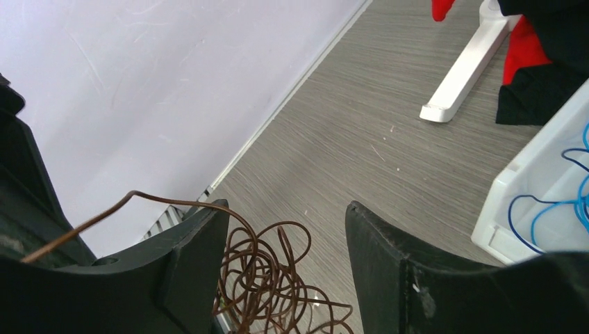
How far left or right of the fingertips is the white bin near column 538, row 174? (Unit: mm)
205 mm to the right.
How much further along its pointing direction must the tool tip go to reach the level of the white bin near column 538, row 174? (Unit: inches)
2.8 in.
